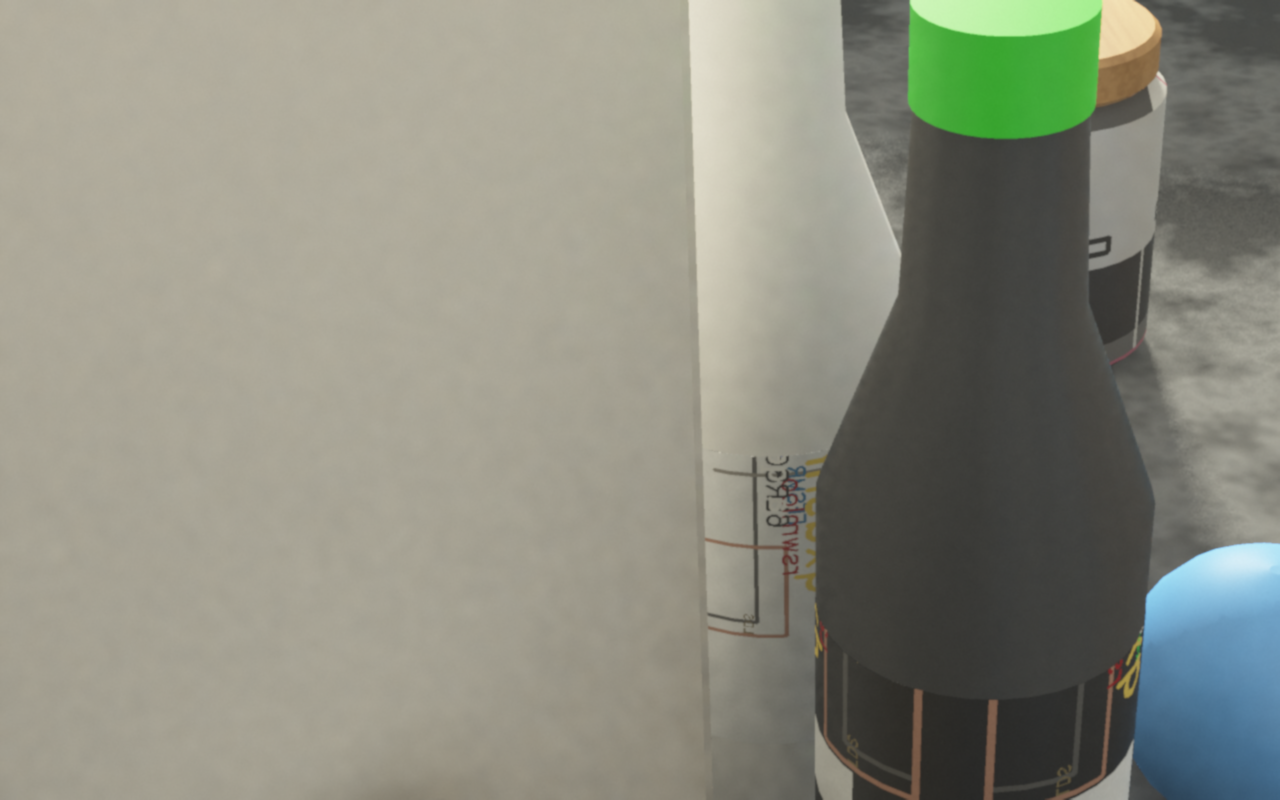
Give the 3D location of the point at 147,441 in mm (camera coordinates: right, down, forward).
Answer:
(-73, 6, 338)

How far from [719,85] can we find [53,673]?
174 mm

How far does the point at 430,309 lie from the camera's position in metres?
0.358

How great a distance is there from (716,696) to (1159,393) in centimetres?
25.4

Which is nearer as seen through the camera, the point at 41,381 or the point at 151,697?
the point at 41,381

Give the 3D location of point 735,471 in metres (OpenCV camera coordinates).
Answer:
(0.020, 0.015, 0.467)

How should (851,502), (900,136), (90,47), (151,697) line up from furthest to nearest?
(900,136), (851,502), (151,697), (90,47)

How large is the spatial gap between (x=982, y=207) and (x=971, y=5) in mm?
32

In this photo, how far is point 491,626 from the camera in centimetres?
39.4

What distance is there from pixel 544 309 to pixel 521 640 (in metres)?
0.064

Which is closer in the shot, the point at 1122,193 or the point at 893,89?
the point at 1122,193

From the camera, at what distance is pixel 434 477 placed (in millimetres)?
373

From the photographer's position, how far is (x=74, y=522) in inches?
13.24

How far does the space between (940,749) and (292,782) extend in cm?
11.3

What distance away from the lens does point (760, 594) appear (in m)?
0.482

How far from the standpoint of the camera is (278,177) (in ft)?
1.090

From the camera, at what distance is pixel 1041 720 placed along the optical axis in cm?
39.8

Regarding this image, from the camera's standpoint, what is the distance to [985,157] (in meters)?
0.359

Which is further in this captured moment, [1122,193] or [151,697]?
[1122,193]

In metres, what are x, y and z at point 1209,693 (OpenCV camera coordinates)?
(0.123, 0.064, 0.495)

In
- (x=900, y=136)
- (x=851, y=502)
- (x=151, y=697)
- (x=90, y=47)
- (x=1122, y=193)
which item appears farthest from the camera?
(x=900, y=136)

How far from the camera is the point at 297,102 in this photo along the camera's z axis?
1.079 feet

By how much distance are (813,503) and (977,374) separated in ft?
0.329
